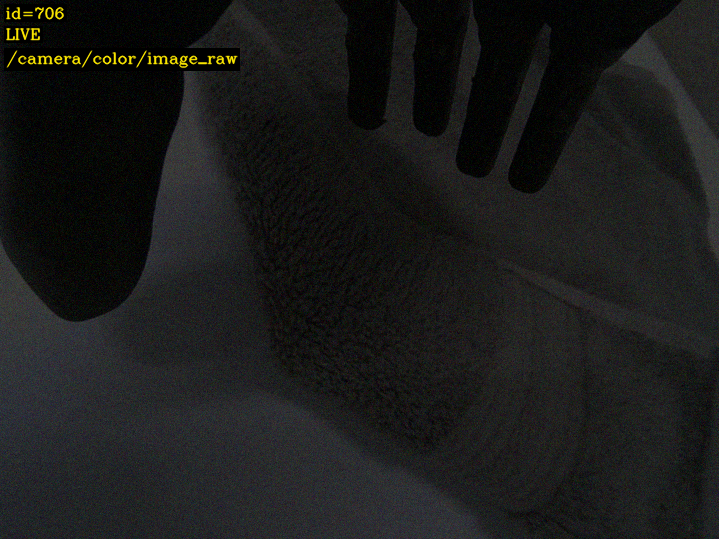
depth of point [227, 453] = 281 millimetres
